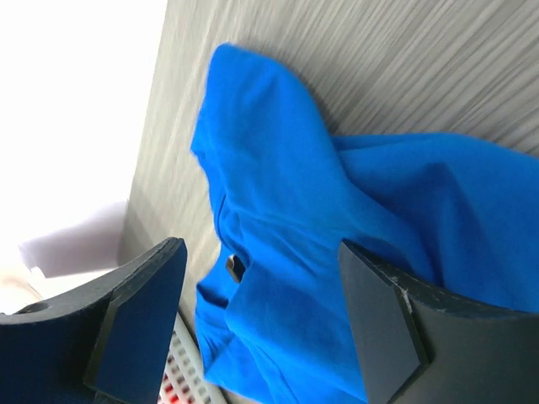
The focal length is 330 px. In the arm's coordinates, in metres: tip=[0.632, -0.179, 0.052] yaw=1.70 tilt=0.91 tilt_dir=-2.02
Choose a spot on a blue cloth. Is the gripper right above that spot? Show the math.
Blue cloth: at (442, 204)
Spot straight below the gripper: (283, 234)
Gap right in the picture ≈ 0.063 m
Gap up in the picture ≈ 0.034 m
Picture right, in the arm's axes = (cos(yaw), sin(yaw)) = (cos(1.70), sin(1.70)) = (-0.129, 0.992)
Picture up, in the arm's axes = (-sin(yaw), cos(yaw)) = (-0.992, -0.129)
Move = gap right · picture right + gap up · picture up = 0.063 · (-0.129, 0.992) + 0.034 · (-0.992, -0.129) = (-0.042, 0.058) m
New position = tip + move = (0.632, -0.179) + (-0.042, 0.058) = (0.590, -0.121) m
Length of the move = √((-0.042)² + 0.058²) = 0.072 m
Lined up (within 0.02 m)? 0.072 ≥ 0.02, so no
